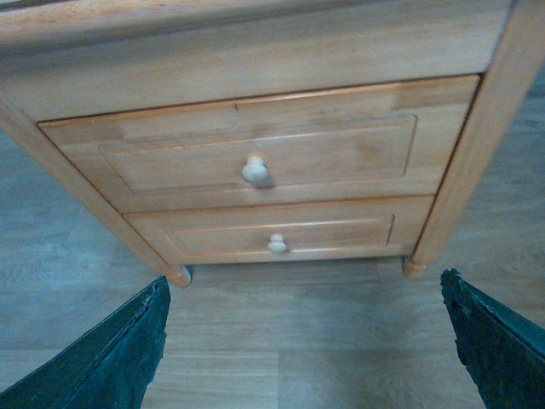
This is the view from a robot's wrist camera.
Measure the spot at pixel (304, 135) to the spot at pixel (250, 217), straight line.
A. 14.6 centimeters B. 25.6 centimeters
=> A. 14.6 centimeters
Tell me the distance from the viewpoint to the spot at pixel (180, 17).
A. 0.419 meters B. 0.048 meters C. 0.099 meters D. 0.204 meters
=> D. 0.204 meters
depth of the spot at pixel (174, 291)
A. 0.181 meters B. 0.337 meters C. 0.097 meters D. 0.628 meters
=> D. 0.628 meters
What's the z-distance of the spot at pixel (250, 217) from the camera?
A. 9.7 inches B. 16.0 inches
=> B. 16.0 inches
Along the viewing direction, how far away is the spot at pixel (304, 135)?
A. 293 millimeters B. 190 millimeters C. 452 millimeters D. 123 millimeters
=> A. 293 millimeters
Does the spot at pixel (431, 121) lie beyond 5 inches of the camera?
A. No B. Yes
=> B. Yes
